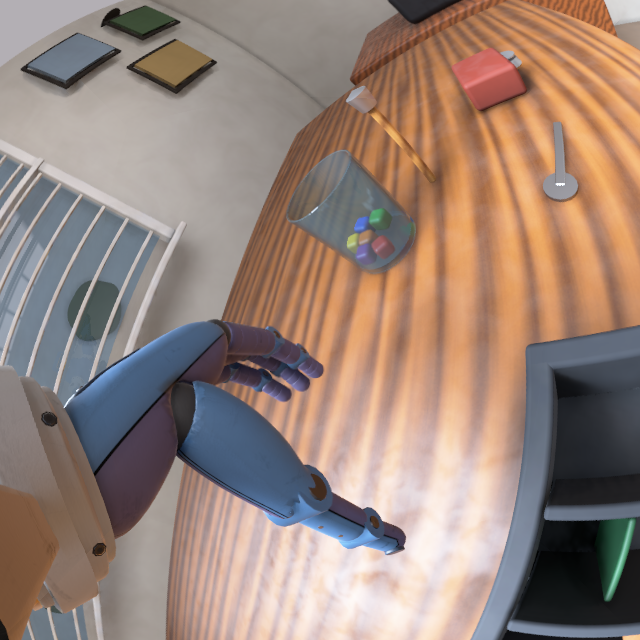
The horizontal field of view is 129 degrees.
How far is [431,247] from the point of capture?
0.286m

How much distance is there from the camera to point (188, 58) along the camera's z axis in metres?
1.163

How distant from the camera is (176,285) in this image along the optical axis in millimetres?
1147

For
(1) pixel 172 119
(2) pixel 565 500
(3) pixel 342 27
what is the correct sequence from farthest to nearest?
(3) pixel 342 27 → (1) pixel 172 119 → (2) pixel 565 500

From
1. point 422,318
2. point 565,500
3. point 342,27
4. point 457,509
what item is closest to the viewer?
point 565,500

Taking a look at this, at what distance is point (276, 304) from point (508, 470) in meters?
0.433

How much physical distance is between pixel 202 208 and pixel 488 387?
144.3 cm

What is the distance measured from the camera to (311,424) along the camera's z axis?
0.319 m

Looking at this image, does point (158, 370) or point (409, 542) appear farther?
point (409, 542)

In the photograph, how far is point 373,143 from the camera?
483mm

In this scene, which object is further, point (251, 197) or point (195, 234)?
point (251, 197)

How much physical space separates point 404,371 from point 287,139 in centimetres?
204.8

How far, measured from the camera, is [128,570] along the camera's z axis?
689 mm

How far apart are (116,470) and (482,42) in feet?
2.691

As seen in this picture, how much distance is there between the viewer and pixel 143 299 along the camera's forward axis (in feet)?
3.174

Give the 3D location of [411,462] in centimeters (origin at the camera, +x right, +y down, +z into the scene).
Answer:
(7.7, 12.0, 21.1)

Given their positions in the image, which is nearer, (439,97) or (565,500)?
(565,500)

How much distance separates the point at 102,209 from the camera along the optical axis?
812mm

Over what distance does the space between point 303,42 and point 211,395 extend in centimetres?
270.9

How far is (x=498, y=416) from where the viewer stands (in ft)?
0.569

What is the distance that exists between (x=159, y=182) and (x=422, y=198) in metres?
1.323

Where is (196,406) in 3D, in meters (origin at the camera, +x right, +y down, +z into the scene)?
(-0.037, 0.026, 0.077)

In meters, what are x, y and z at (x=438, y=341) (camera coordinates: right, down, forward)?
(0.107, 0.019, 0.240)
